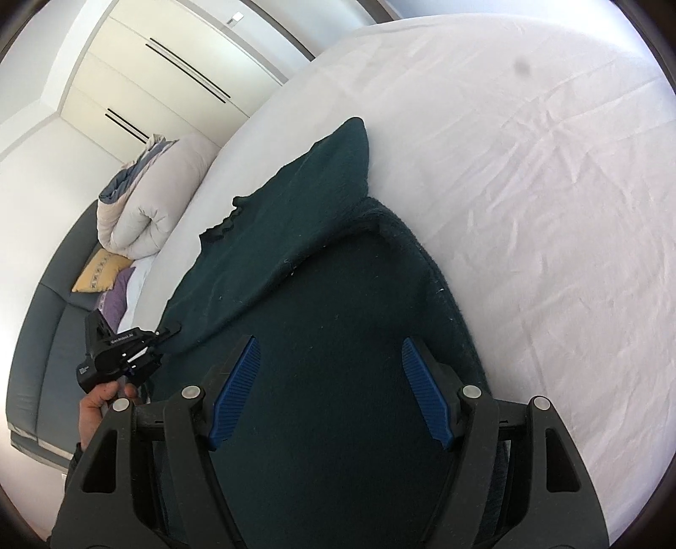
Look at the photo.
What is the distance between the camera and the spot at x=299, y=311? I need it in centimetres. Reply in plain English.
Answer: The camera sees the spot at x=299, y=311 at a depth of 19.5 cm.
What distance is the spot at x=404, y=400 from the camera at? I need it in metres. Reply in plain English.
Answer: The distance from the camera to the spot at x=404, y=400 is 0.117 m.
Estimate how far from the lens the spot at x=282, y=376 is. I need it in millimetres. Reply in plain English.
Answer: Measured from the camera, the spot at x=282, y=376 is 176 mm away.
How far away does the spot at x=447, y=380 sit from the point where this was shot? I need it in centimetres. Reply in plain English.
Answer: The camera is separated from the spot at x=447, y=380 by 8.0 cm.
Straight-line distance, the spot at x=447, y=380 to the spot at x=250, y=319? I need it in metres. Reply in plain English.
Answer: The distance of the spot at x=447, y=380 from the spot at x=250, y=319 is about 0.199 m.
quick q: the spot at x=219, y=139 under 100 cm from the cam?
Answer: no
